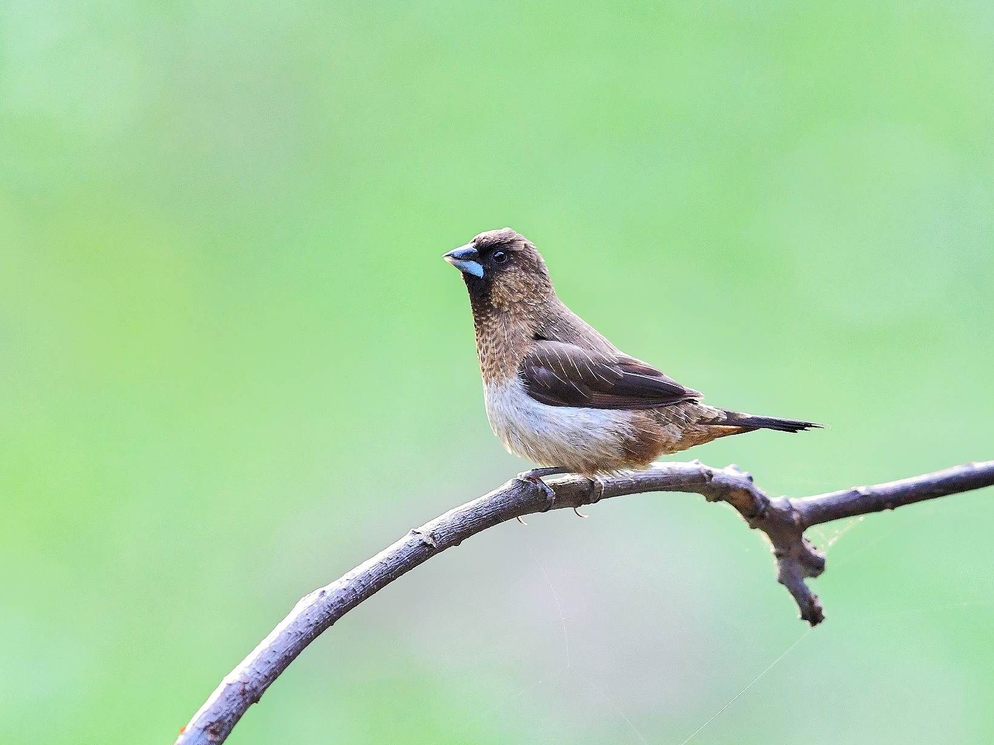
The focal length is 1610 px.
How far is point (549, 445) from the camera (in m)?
0.421
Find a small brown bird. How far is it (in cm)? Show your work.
Position in the image: (572, 374)
Opposite edges: (445, 258), (674, 450)
Apparent size = √((674 − 445)² + (450 − 258)²) = 299 px
True size ≈ 8.0 cm
Distance from the camera = focal length × true size / apparent size = 1610 × 8.0 / 299 = 43.1 cm
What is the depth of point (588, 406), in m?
0.426
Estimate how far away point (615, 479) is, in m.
0.432
